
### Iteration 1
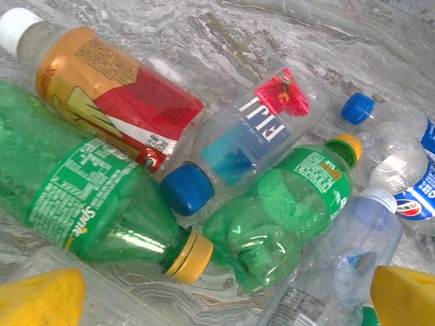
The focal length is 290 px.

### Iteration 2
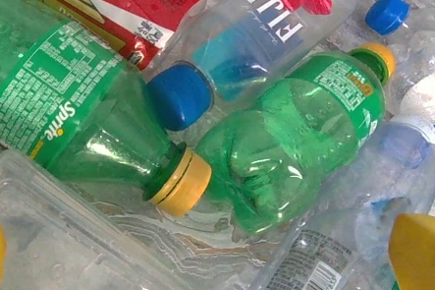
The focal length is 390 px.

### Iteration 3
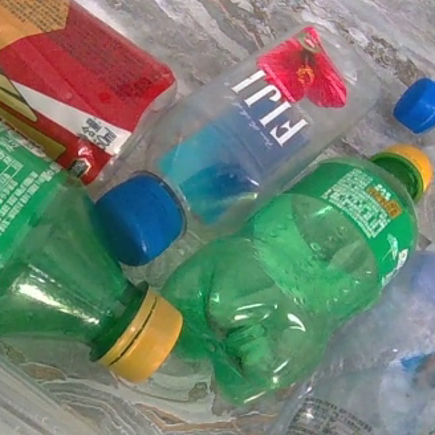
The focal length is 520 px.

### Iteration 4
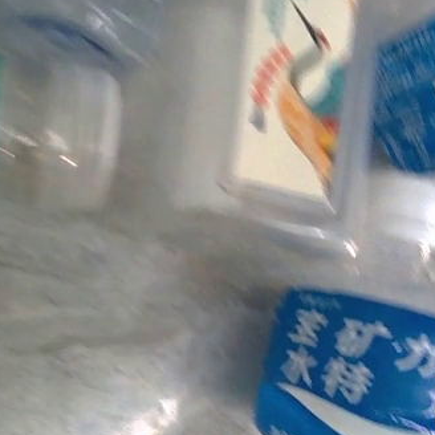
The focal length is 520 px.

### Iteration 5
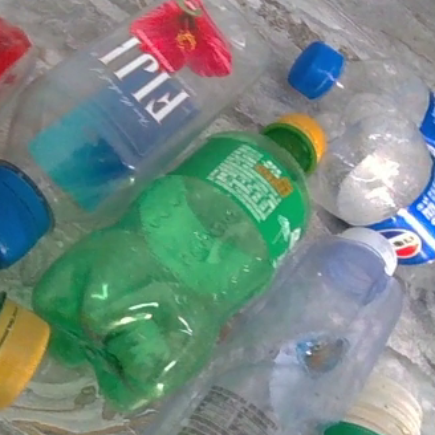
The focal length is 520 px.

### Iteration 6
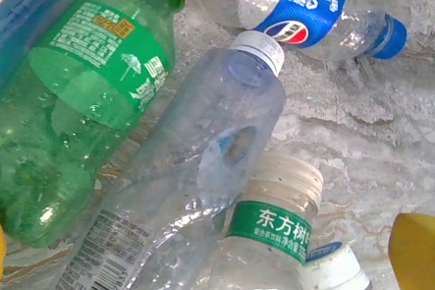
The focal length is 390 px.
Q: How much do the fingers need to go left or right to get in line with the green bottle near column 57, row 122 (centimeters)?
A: left 5.4
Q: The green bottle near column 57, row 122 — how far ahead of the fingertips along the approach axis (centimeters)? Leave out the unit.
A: 6.2
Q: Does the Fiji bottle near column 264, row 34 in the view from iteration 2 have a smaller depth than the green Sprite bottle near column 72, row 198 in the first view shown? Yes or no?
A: no
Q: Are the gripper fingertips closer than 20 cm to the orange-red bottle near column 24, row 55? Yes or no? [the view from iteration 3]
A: yes
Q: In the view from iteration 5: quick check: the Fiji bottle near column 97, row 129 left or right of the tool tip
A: left
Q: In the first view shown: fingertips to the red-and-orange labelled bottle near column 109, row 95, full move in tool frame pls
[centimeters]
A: left 6.7; up 4.3; forward 9.8
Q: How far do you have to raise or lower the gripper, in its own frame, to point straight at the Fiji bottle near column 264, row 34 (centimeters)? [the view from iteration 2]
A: up 1.2
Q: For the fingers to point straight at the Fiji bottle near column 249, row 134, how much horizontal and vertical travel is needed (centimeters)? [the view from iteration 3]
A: right 2.8; up 1.0
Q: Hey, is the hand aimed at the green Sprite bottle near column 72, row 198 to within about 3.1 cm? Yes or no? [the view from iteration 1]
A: no
